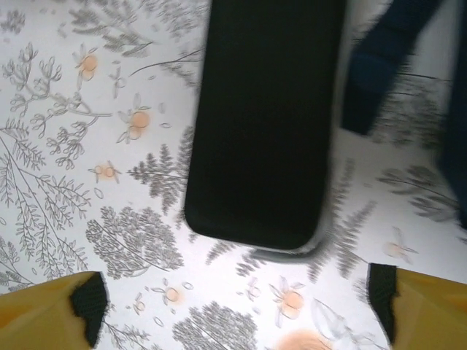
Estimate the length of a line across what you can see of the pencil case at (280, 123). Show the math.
Physical size ≈ 6.7 cm
Opposite edges: (196, 116), (332, 128)
Apparent size = √((332 - 196)² + (128 - 116)²) = 137 px
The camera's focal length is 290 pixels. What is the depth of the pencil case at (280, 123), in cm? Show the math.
Depth = focal length × physical size / apparent size = 290 × 6.7 / 137 = 14.2 cm
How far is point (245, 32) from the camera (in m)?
0.138
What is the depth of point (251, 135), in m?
0.138
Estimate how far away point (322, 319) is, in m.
0.174
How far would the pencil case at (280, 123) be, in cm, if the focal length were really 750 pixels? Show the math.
Depth = focal length × physical size / apparent size = 750 × 6.7 / 137 = 36.7 cm
